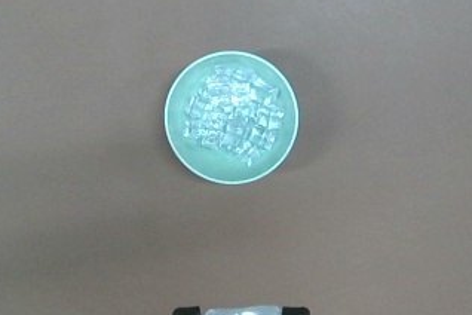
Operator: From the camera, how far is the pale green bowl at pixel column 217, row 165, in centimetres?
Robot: It's 60.4 centimetres away.
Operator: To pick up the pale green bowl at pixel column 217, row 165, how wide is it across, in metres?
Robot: 0.135 metres wide.
